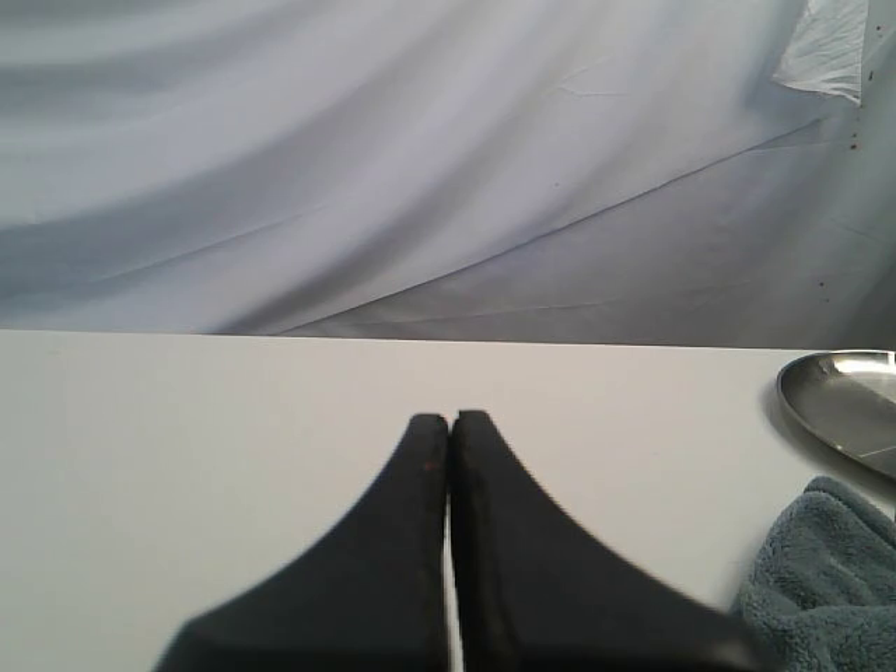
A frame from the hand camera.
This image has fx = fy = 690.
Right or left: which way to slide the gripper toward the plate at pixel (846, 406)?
right

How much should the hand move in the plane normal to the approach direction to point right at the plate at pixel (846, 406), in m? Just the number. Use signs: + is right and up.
0.246, -0.138

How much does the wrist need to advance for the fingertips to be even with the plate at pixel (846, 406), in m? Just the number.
0.280

